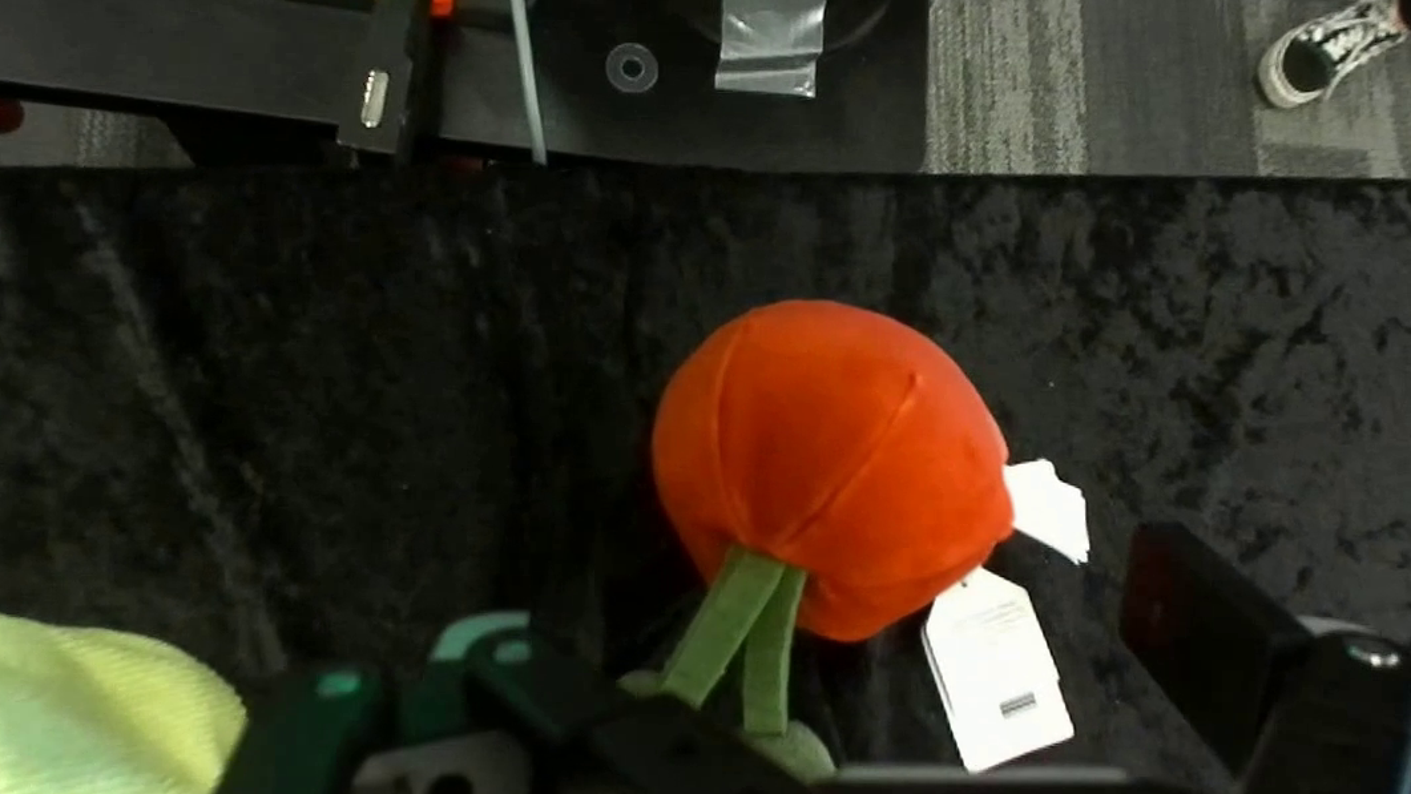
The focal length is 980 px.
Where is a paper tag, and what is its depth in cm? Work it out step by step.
Location: (990, 656)
Edge pixels: (936, 686), (1047, 645)
Apparent span = sqrt((1047 - 936)**2 + (686 - 645)**2) = 118 px
Actual span ~ 3.4 cm
Depth = focal length * actual span / apparent span = 980 * 3.4 / 118 = 28.2 cm
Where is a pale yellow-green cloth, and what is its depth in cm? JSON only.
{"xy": [32, 738], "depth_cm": 17.2}
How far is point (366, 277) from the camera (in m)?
0.258
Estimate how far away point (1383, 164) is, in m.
1.397
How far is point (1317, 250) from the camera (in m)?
0.303
